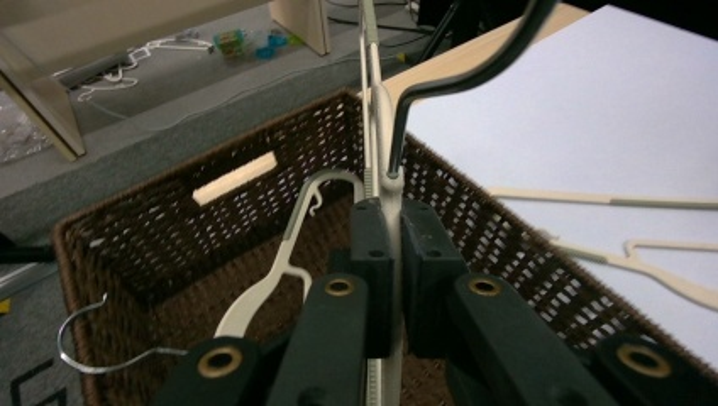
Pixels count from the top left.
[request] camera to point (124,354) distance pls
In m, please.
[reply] about 0.246 meters
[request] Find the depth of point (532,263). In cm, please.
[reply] about 24.3 centimeters
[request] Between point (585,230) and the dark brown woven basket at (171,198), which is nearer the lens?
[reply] the dark brown woven basket at (171,198)
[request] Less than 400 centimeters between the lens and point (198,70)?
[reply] yep
